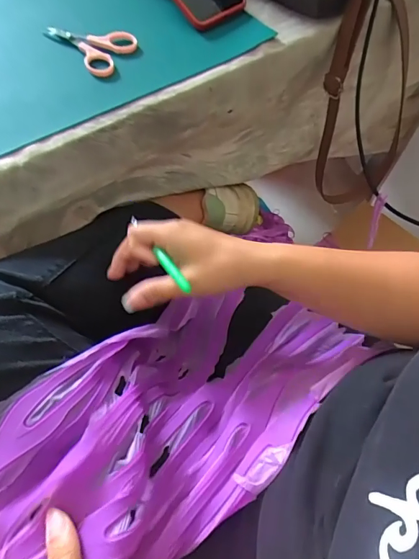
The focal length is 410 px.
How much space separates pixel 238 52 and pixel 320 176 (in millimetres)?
279

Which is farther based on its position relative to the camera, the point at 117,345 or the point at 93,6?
the point at 93,6

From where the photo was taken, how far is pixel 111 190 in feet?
1.78

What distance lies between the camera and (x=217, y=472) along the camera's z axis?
337 mm

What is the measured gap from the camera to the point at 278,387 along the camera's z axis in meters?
0.39

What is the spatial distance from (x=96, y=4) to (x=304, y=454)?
0.65m

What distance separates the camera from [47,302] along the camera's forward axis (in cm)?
36.7

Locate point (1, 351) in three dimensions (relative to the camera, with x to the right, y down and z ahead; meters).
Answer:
(-0.159, 0.055, 0.310)

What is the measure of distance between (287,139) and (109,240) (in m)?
0.32

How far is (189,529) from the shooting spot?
1.018 ft

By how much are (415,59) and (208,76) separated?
484mm

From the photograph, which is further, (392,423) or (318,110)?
(318,110)

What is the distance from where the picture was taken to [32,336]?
1.083 feet

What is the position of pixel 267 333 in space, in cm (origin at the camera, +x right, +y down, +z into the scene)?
(6.6, 6.2, 46.2)

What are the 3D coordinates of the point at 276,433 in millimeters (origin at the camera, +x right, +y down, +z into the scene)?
(57, 130, 345)

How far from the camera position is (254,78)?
48.7 centimetres

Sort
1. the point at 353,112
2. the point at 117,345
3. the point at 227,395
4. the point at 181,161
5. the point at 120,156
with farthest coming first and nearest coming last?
the point at 353,112 → the point at 181,161 → the point at 120,156 → the point at 227,395 → the point at 117,345

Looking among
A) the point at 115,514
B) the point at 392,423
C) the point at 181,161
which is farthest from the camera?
the point at 181,161

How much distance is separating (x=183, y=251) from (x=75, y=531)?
0.22m

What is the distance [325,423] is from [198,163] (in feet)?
1.33

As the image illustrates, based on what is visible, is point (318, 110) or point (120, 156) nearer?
point (120, 156)

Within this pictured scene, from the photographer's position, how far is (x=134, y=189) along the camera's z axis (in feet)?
1.80

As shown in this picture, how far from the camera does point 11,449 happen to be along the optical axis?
28.8cm
